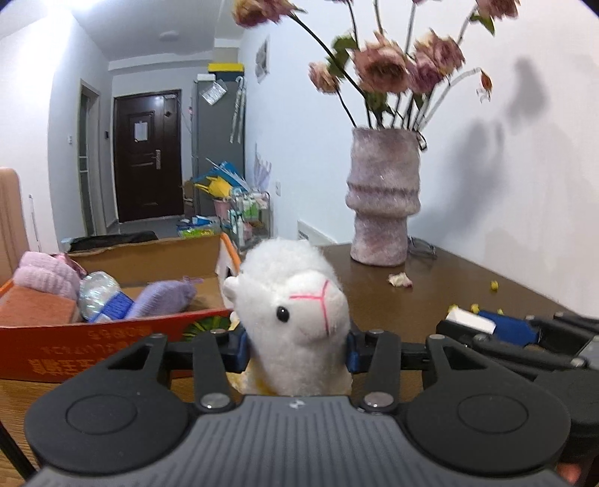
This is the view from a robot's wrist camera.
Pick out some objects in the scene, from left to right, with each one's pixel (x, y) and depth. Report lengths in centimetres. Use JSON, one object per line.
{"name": "clear plastic bottle", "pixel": [101, 298], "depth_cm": 25.3}
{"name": "red cardboard box", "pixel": [110, 339], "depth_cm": 18.4}
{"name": "dark brown door", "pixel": [147, 150], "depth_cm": 384.6}
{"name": "purple plush toy", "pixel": [168, 297], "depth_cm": 23.0}
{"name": "gray refrigerator", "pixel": [212, 124], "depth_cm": 258.4}
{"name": "dried pink rose", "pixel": [324, 82], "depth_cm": 44.5}
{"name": "dried pink rose", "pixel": [380, 67], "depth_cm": 25.8}
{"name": "stone flower vase", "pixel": [383, 180], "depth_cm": 42.7}
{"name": "dried flower petal", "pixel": [401, 280], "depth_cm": 41.0}
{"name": "dried pink rose", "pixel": [424, 75], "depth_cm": 30.4}
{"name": "dried pink rose", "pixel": [446, 54], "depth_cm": 28.8}

